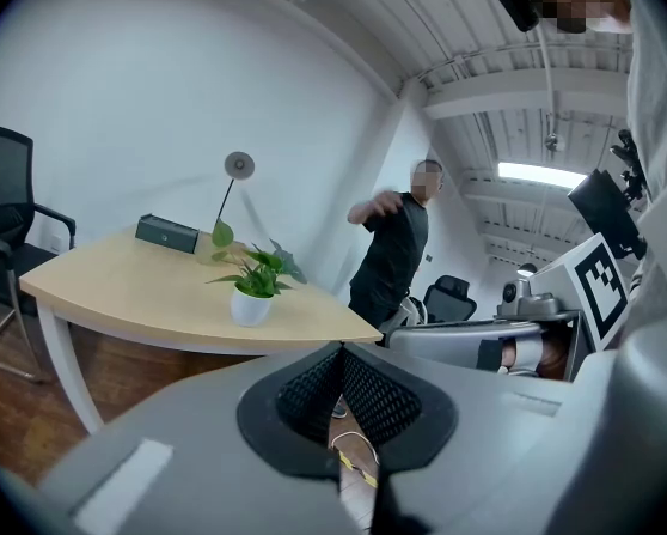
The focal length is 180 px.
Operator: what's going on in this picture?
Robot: a gripper's view of a room with a wooden-topped table holding a potted plant and a dark green box, while a person in a dark t-shirt stands behind it with an arm raised.
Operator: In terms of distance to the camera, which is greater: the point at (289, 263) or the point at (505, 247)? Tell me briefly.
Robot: The point at (505, 247) is further.
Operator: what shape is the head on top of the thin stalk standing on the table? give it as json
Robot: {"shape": "round"}
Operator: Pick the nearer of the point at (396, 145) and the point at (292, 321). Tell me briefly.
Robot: That's the point at (292, 321).
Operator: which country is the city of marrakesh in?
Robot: morocco
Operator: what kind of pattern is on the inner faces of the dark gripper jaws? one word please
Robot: mesh
